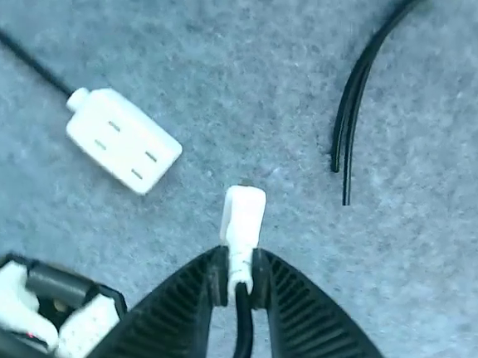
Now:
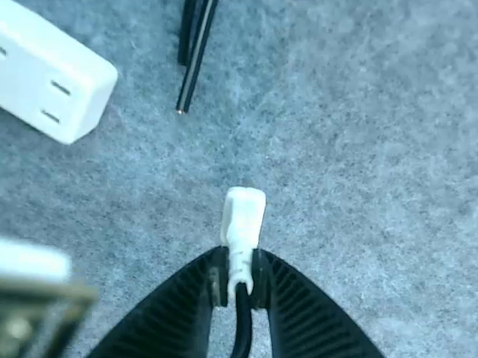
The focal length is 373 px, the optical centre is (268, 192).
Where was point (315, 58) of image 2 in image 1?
[431, 145]
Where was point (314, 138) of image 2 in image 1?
[439, 199]
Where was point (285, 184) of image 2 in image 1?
[422, 234]
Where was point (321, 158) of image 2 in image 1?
[447, 211]
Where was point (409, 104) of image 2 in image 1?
out of view
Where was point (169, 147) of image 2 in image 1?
[333, 226]
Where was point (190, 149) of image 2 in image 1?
[348, 224]
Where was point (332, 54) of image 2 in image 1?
[443, 140]
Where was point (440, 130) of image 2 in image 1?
out of view
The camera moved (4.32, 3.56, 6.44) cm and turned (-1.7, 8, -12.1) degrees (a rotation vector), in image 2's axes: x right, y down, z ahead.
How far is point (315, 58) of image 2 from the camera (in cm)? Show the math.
Same point in image 1: (431, 145)
Lens distortion: small
With the camera's turn undone = (431, 145) rotated by (1.7, -8, 12.1) degrees = (380, 165)
Parallax in y = 165 - 58 = 107 px
Pixels from centre = 165 - 192 = -27 px
Depth = (focal length * move down - pixels from centre * move ahead) / parallax = (373 * 3.56 - (-27) * 6.44) / 107 = (1327.88 - (-173.88)) / 107 = 1501.76 / 107 = 14.0 cm
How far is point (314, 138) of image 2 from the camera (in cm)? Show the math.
Same point in image 1: (439, 199)
Lens distortion: small
With the camera's turn undone = (439, 199) rotated by (1.7, -8, 12.1) degrees = (376, 216)
Parallax in y = 216 - 138 = 78 px
Pixels from centre = 216 - 192 = 24 px
Depth = (focal length * move down - pixels from centre * move ahead) / parallax = (373 * 3.56 - 24 * 6.44) / 78 = (1327.88 - 154.56) / 78 = 1173.32 / 78 = 15.0 cm
